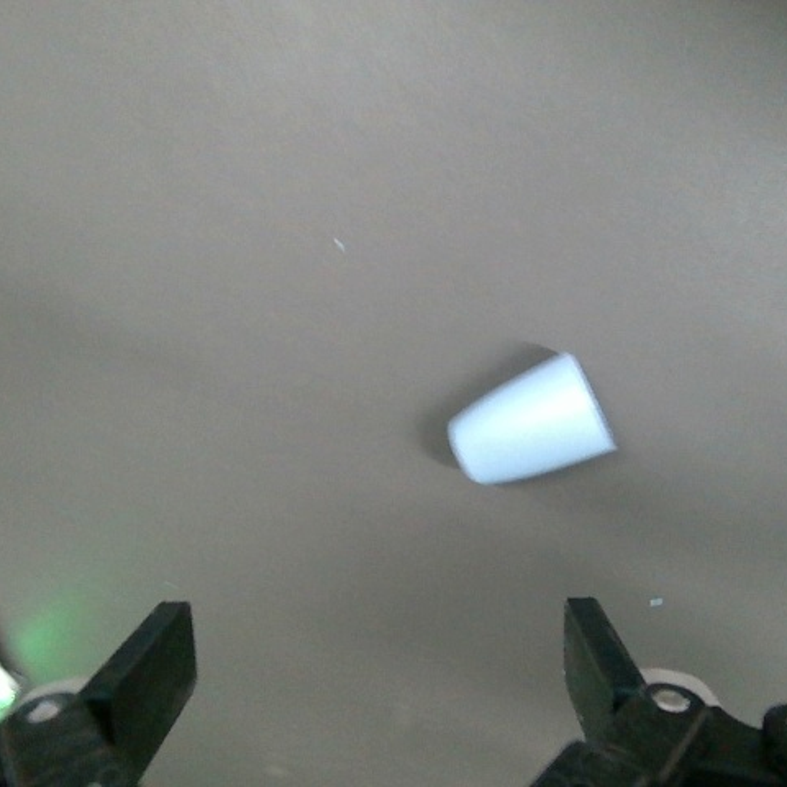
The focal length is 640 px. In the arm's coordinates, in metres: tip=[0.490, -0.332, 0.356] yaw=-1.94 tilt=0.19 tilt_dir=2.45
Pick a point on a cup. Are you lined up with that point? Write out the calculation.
Cup: at (532, 422)
Spot straight below the gripper: (434, 361)
Gap right in the image ≈ 0.074 m
Gap up in the image ≈ -0.038 m
Image right, in the arm's axes = (cos(yaw), sin(yaw)) = (cos(-1.94), sin(-1.94)) = (-0.361, -0.933)
Image up, in the arm's axes = (-sin(yaw), cos(yaw)) = (0.933, -0.361)
Move = gap right * image right + gap up * image up = 0.074 * (-0.361, -0.933) + (-0.038) * (0.933, -0.361) = (-0.062, -0.055) m
Goal = tip + move = (0.490, -0.332) + (-0.062, -0.055) = (0.428, -0.387) m
Length of the move = sqrt((-0.062)^2 + (-0.055)^2) = 0.083 m
Lined up (within 0.02 m)? 0.083 >= 0.02, so no
